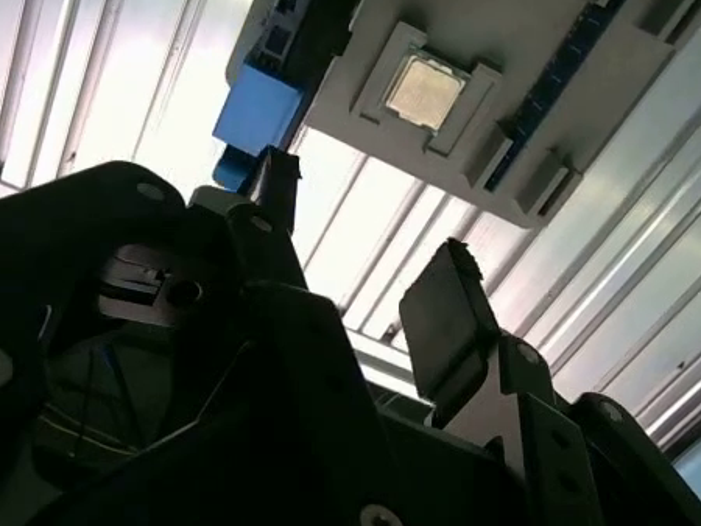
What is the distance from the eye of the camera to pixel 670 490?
0.100 meters

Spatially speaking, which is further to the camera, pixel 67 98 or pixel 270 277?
pixel 67 98

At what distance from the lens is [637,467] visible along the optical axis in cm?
10.5

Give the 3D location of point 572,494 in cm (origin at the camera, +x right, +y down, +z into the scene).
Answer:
(3.0, 3.1, 8.4)

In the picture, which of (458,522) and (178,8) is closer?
(458,522)

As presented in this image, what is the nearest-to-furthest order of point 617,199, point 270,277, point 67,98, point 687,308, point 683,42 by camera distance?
point 270,277, point 683,42, point 67,98, point 617,199, point 687,308

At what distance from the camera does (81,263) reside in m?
0.083

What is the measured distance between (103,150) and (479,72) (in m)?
0.224

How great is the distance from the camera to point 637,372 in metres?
0.456

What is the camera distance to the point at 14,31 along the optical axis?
33.4 centimetres

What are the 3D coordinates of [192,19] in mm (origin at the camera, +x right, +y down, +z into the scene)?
(-86, -132, 331)

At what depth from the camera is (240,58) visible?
1.095 feet

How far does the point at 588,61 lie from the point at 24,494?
13.44 inches

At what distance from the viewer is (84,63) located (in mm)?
343

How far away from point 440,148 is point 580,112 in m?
0.080

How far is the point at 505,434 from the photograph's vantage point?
0.095 m

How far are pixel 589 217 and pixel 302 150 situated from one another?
0.183 meters

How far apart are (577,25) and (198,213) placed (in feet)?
0.928

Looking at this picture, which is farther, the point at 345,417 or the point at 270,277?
the point at 270,277

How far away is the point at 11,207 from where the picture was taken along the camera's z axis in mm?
85

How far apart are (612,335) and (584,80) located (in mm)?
188

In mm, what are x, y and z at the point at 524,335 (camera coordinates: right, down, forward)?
(121, 51, 440)

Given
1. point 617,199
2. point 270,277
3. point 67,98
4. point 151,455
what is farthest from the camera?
point 617,199
